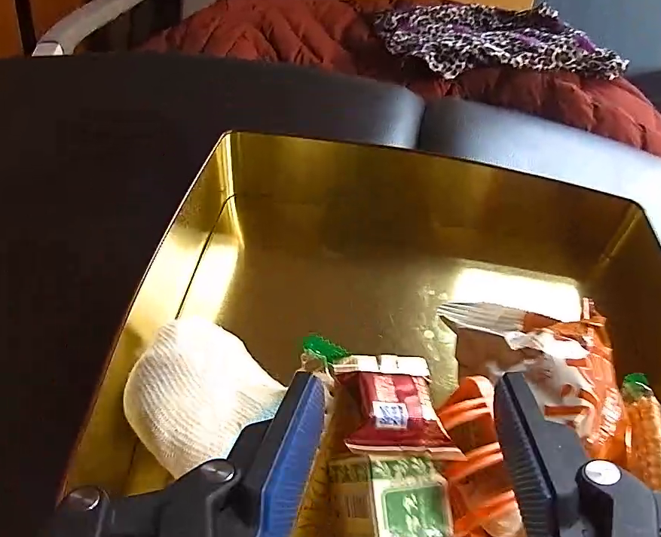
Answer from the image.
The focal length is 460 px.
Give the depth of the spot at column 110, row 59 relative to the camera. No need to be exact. about 47 cm
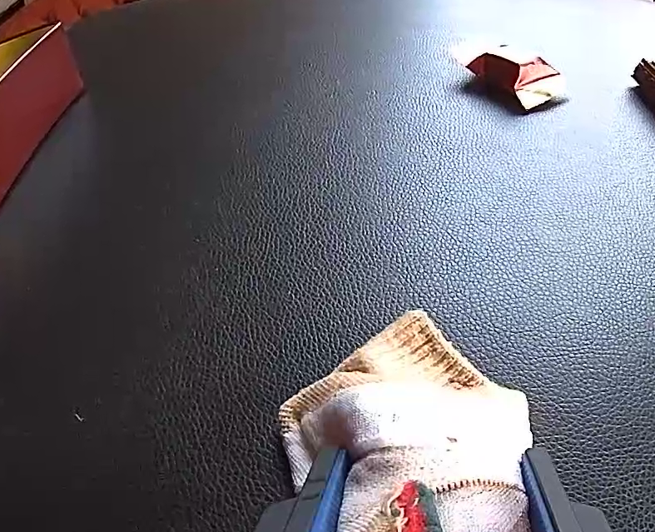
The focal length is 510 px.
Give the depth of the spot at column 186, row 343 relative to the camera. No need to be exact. about 17 cm
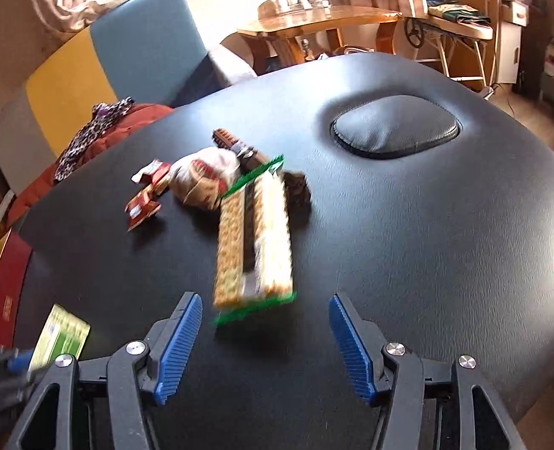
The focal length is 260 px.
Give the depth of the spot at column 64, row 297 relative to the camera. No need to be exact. about 21 cm
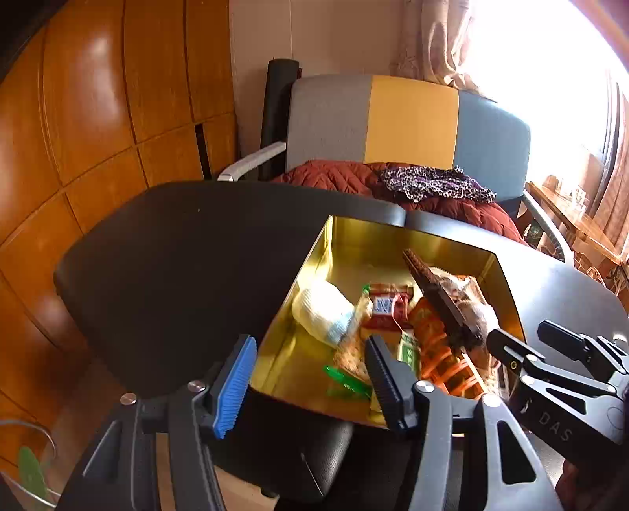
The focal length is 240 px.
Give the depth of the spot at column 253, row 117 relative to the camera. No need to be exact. about 126 cm
